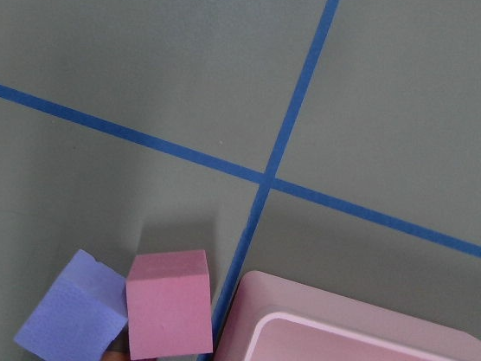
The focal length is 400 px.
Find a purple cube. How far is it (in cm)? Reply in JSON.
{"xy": [80, 315], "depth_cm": 28.6}
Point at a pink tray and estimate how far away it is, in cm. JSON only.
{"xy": [282, 308], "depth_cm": 25.7}
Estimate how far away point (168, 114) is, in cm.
33.8
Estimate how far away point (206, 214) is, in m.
0.34
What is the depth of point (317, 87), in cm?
34.3
